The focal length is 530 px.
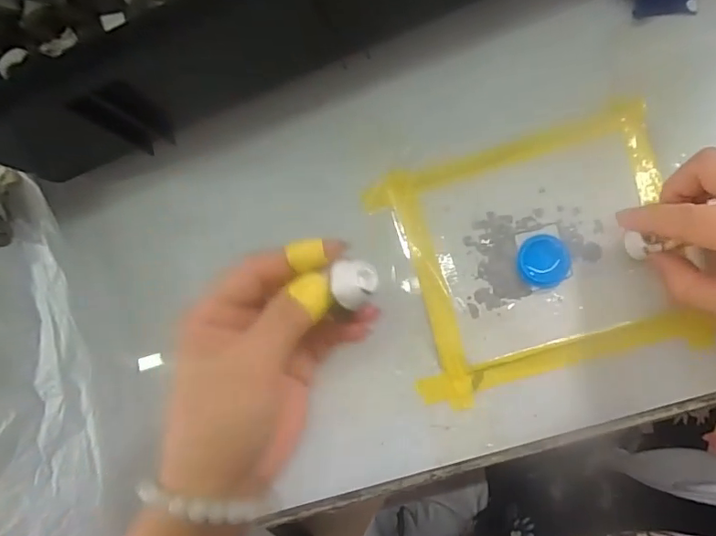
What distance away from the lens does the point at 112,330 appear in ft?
1.157

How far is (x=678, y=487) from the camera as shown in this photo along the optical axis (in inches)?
13.16

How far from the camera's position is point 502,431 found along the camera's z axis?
28.7cm

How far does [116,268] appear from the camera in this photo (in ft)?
1.195

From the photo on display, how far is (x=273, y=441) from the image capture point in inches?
9.53

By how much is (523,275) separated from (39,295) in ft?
0.959

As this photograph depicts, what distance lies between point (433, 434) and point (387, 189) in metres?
0.148

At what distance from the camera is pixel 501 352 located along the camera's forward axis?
293 mm

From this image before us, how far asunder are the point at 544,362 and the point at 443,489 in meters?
0.200

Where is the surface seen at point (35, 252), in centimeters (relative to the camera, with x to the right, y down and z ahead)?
(-19.3, -0.8, 35.1)

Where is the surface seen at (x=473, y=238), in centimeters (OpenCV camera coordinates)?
(6.9, -1.7, 30.5)

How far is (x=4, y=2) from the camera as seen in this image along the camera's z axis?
0.319m

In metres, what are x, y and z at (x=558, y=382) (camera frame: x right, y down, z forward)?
(0.115, 0.065, 0.285)

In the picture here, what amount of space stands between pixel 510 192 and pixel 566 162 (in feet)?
0.119

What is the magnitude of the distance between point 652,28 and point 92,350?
0.390m

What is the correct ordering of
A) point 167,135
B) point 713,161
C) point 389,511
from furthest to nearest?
1. point 389,511
2. point 167,135
3. point 713,161

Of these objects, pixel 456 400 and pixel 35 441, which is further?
pixel 35 441

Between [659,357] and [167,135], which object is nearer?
[659,357]

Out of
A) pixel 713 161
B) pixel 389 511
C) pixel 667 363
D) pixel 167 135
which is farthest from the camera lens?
pixel 389 511

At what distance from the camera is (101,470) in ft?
1.099

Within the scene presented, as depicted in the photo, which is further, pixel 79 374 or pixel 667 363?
pixel 79 374

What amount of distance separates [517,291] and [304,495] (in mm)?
174

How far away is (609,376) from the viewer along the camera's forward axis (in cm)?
27.8
